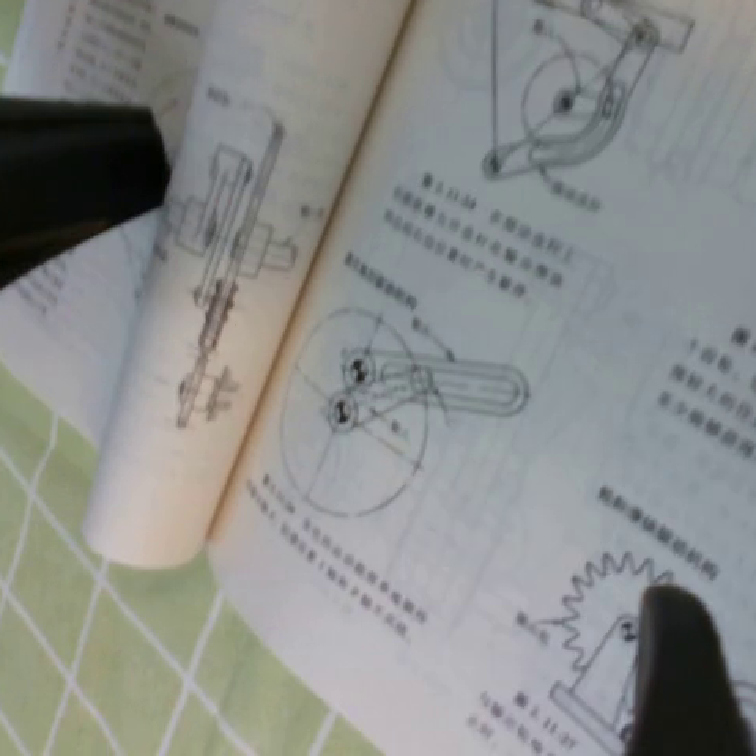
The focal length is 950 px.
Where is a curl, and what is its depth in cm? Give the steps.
Pixel: (170, 410)
Edges: (158, 241), (299, 296)
Size in the image = sqrt((299 - 158)^2 + (296 - 241)^2) = 151 px
Real size: about 3.0 cm
Depth = focal length * real size / size in the image = 950 * 3.0 / 151 = 18.9 cm
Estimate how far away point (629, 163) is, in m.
0.168
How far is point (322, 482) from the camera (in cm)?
20.4
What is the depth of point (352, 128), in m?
0.192
